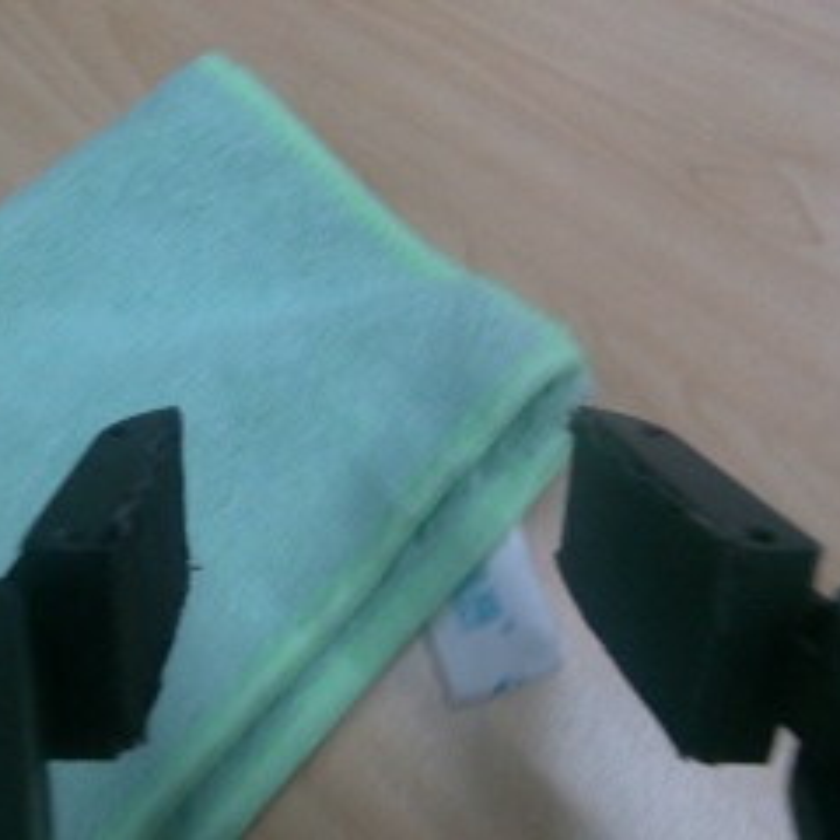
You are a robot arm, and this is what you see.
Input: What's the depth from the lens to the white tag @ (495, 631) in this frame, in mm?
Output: ~131 millimeters
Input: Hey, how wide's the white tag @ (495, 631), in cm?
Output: ~2 centimeters
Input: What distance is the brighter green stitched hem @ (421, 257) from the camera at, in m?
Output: ~0.16 meters
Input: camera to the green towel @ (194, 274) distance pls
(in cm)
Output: ~16 centimeters
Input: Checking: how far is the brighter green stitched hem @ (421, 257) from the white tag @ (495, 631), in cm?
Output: ~8 centimeters
